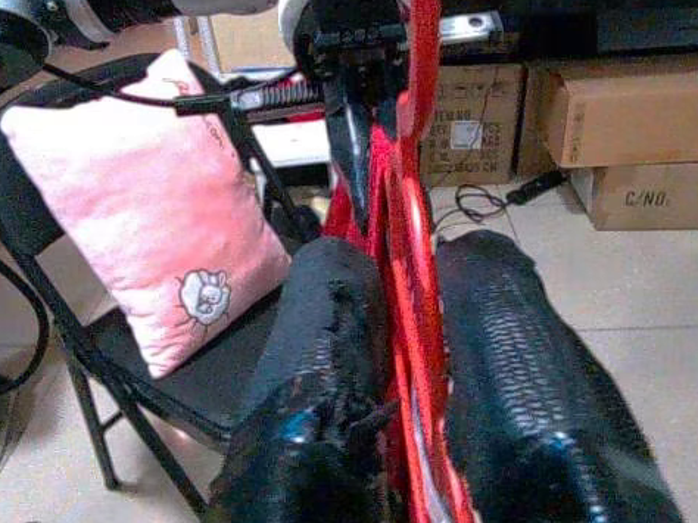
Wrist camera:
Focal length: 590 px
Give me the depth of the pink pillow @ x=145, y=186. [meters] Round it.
About 0.78 m.

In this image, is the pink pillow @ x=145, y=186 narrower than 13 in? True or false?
true

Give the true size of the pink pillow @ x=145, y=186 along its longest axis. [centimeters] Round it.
35 cm.

